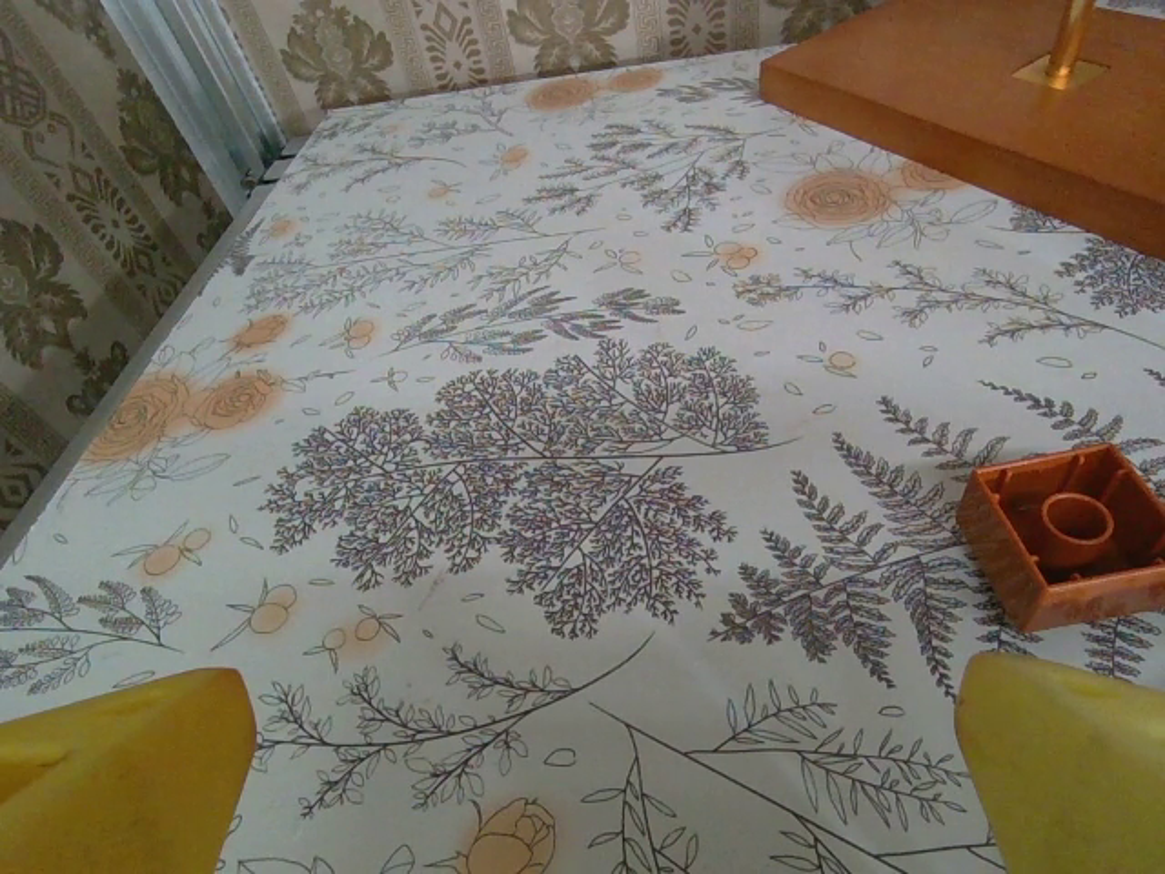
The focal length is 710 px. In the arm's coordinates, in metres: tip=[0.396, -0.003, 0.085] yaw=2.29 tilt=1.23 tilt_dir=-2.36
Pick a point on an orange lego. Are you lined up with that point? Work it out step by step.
Orange lego: pixel (1062, 527)
Spot straight below the gripper: (655, 843)
Gap right in the image ≈ 0.095 m
Gap up in the image ≈ 0.052 m
Image right, in the arm's axes = (cos(yaw), sin(yaw)) = (cos(2.29), sin(2.29)) = (-0.659, 0.752)
Image up, in the arm's axes = (-sin(yaw), cos(yaw)) = (-0.752, -0.659)
Move = gap right × image right + gap up × image up = 0.095 × (-0.659, 0.752) + 0.052 × (-0.752, -0.659) = (-0.102, 0.037) m
Goal = tip + move = (0.396, -0.003) + (-0.102, 0.037) = (0.294, 0.034) m
Distance to move = √((-0.102)² + 0.037²) = 0.109 m
Lined up (within 0.02 m)? 0.109 ≥ 0.02, so no
